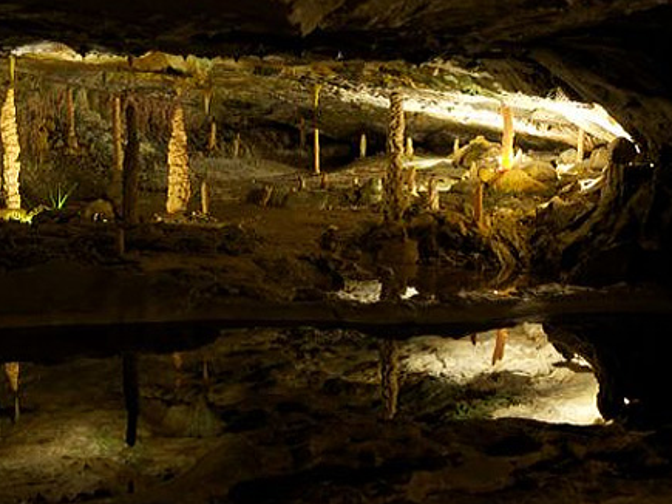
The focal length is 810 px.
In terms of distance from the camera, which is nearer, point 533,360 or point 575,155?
point 533,360

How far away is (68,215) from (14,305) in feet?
19.4

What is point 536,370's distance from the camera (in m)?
8.37

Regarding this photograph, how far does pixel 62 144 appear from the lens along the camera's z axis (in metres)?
19.6

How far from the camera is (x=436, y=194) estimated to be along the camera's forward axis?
56.3 feet

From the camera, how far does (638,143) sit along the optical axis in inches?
520

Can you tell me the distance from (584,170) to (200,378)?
13.8 metres

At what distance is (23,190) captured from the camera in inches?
727

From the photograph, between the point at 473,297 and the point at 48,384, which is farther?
the point at 473,297

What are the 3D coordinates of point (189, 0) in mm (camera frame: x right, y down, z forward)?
(-1126, -1928, 6102)

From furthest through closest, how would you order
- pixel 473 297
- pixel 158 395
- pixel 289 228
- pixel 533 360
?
pixel 289 228
pixel 473 297
pixel 533 360
pixel 158 395

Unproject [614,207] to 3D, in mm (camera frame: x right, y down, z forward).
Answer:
(4567, -732, 13702)

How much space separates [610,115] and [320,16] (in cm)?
754

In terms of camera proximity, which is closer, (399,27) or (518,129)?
(399,27)

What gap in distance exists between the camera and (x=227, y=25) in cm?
703

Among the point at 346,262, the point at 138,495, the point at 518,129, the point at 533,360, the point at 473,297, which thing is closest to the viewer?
the point at 138,495

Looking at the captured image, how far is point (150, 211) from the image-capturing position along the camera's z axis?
18600 mm

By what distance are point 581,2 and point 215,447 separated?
14.5 feet

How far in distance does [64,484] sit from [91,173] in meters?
16.5

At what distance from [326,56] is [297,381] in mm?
3618

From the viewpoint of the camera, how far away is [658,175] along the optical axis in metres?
12.9

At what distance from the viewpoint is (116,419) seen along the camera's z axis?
20.6ft

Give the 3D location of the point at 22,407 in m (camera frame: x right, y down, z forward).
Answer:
(-2.62, 1.30, 6.61)
